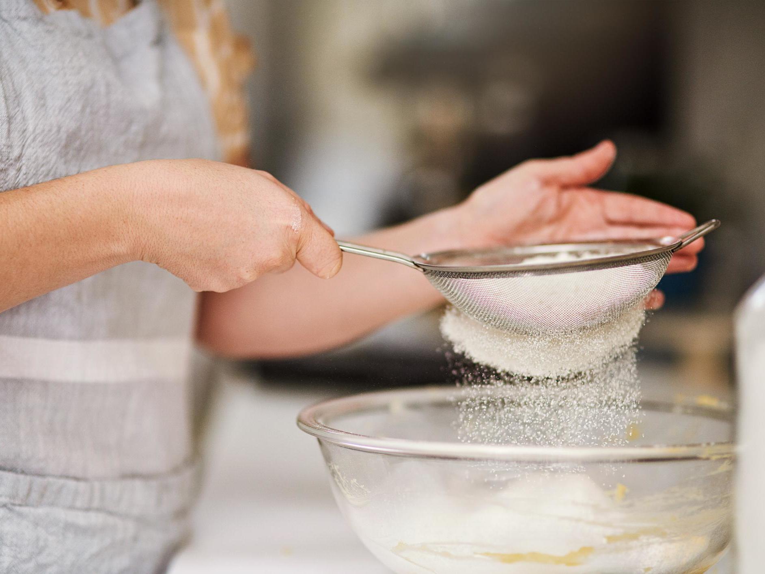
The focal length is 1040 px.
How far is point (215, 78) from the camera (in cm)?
92.3
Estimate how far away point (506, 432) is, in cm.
71.9
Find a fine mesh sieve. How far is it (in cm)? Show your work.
Position in the image: (545, 284)
Opposite edges: (343, 250), (717, 226)
Apparent size = sqrt((717 - 343)^2 + (250 - 226)^2) = 375 px
True size ≈ 26.0 cm
Distance = focal length * true size / apparent size = 1040 * 26.0 / 375 = 72.1 cm
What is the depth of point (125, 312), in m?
0.785
